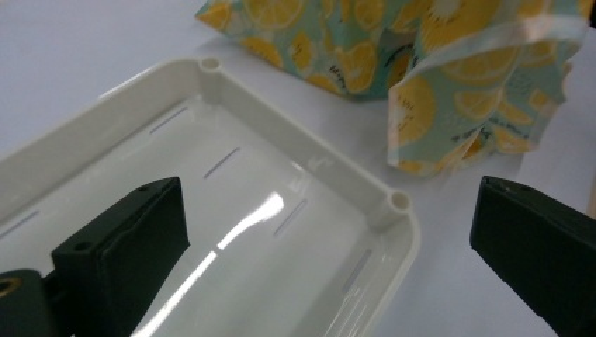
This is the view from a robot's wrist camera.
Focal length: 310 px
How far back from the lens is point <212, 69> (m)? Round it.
0.23m
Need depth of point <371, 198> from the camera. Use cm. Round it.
20cm
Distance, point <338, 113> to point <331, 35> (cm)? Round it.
6cm
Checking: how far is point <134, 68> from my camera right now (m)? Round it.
0.25m
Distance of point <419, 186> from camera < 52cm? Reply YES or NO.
YES
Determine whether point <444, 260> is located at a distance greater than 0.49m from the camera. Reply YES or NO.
NO
